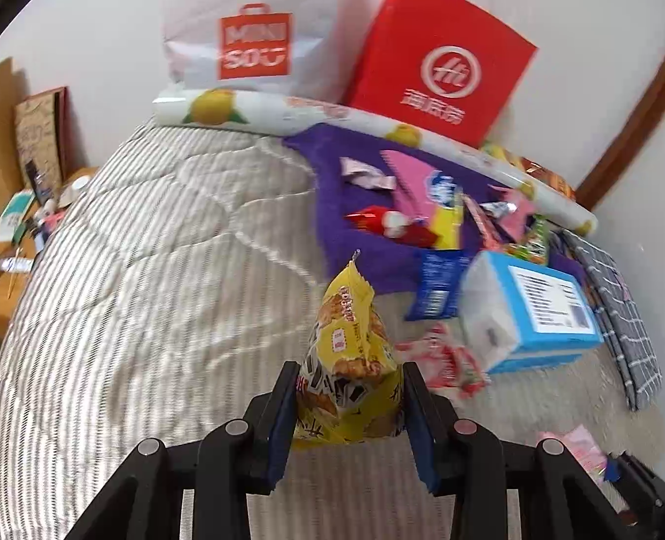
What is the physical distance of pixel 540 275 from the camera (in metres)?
0.229

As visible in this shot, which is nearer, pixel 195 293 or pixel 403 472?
pixel 403 472

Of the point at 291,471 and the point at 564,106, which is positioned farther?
the point at 564,106

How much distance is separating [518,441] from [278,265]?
0.240 m

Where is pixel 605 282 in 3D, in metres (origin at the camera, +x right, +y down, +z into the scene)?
(0.485, 0.009, 0.373)

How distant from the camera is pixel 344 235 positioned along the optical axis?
0.696ft

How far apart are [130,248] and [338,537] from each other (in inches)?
9.61

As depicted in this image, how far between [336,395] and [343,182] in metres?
0.244

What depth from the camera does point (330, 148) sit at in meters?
0.288

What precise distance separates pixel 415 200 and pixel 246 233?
0.459ft

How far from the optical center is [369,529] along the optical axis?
4.81 inches

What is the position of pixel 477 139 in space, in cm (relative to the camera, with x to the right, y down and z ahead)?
(23.3, -22.0, 42.1)

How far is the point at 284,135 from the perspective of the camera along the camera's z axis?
352mm

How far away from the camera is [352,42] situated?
38.6 centimetres

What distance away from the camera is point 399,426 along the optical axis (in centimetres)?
9.8

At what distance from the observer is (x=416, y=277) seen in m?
0.231

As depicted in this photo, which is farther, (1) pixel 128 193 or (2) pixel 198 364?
(1) pixel 128 193

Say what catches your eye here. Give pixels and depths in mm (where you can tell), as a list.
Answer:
- purple cloth (335, 228): 215 mm
- red paper bag (439, 61): 323 mm
- lemon-print roll (276, 110): 323 mm
- yellow snack packet (350, 340): 96 mm
- white shopping bag (252, 31)
- checked cloth (621, 306)
